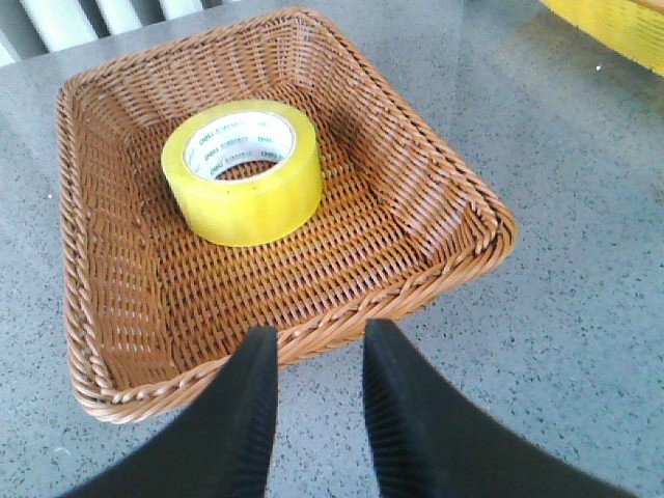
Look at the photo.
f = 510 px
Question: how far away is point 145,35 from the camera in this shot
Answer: Approximately 608 mm

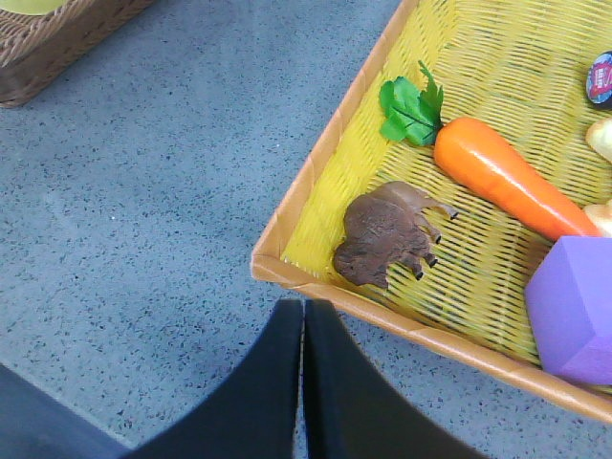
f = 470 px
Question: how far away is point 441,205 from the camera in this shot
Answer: Approximately 321 mm

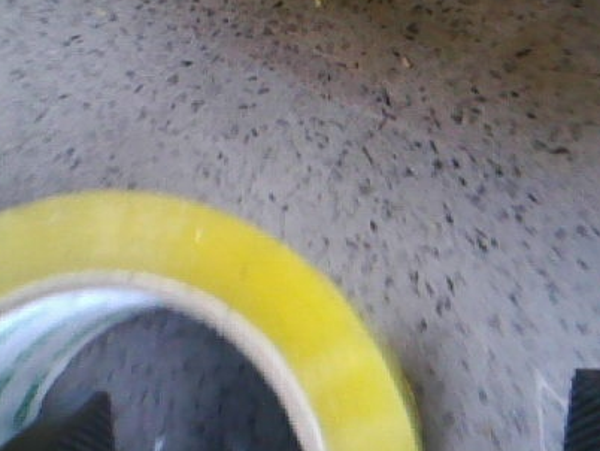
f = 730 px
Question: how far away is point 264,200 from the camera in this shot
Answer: Approximately 180 mm

